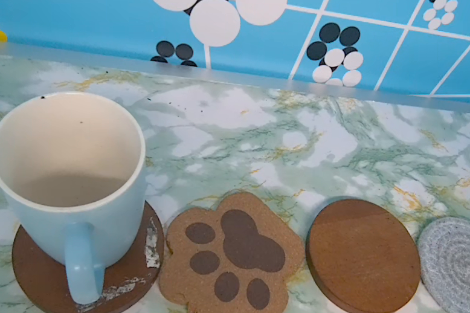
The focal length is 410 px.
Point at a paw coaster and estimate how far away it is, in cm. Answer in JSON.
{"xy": [234, 258], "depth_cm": 35.4}
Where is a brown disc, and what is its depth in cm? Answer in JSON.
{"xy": [359, 246], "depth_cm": 38.3}
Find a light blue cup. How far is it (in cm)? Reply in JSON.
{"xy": [65, 150], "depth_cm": 28.1}
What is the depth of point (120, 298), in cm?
31.4
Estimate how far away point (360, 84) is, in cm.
55.0
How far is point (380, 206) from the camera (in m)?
0.43
